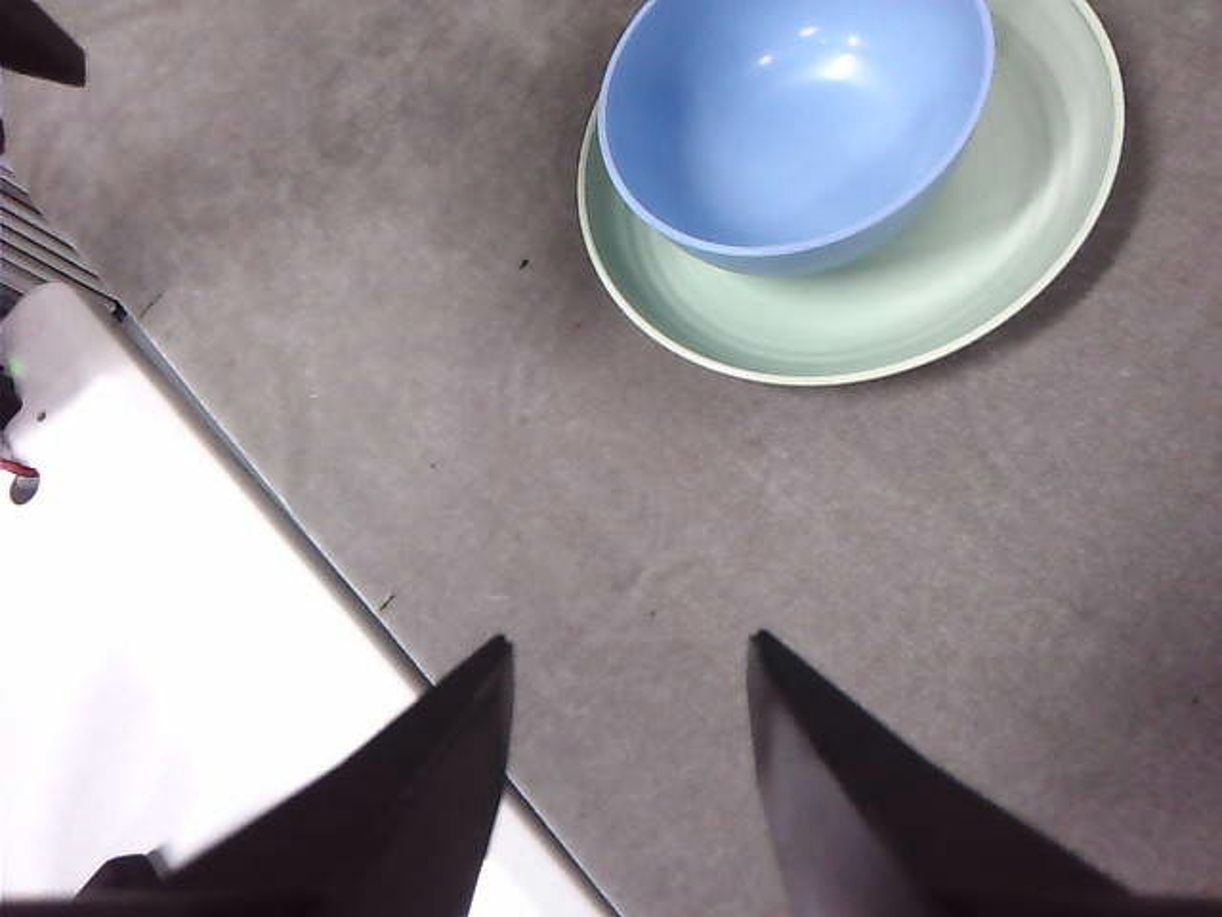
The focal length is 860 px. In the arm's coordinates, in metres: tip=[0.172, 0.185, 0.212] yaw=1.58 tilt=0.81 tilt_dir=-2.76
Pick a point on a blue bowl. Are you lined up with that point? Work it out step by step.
Blue bowl: pixel (778, 134)
Spot straight below the gripper: (822, 736)
Offset right in the image ≈ 0.001 m
Offset up in the image ≈ 0.233 m
Image right, in the arm's axes = (cos(yaw), sin(yaw)) = (cos(1.58), sin(1.58)) = (-0.009, 1.000)
Image up, in the arm's axes = (-sin(yaw), cos(yaw)) = (-1.000, -0.009)
Move = offset right × image right + offset up × image up = 0.001 × (-0.009, 1.000) + 0.233 × (-1.000, -0.009) = (-0.233, -0.001) m
Target = tip + move = (0.172, 0.185) + (-0.233, -0.001) = (-0.061, 0.184) m
Length of the move = √((-0.233)² + (-0.001)²) = 0.233 m
Lined up (within 0.02 m)? 0.233 ≥ 0.02, so no
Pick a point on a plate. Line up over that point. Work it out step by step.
Plate: pixel (1016, 211)
Spot straight below the gripper: (822, 736)
Offset right in the image ≈ 0.084 m
Offset up in the image ≈ 0.180 m
Image right, in the arm's axes = (cos(yaw), sin(yaw)) = (cos(1.58), sin(1.58)) = (-0.009, 1.000)
Image up, in the arm's axes = (-sin(yaw), cos(yaw)) = (-1.000, -0.009)
Move = offset right × image right + offset up × image up = 0.084 × (-0.009, 1.000) + 0.180 × (-1.000, -0.009) = (-0.181, 0.082) m
Target = tip + move = (0.172, 0.185) + (-0.181, 0.082) = (-0.009, 0.267) m
Length of the move = √((-0.181)² + 0.082²) = 0.199 m
Lined up before the move (within 0.02 m)? 0.199 ≥ 0.02, so no
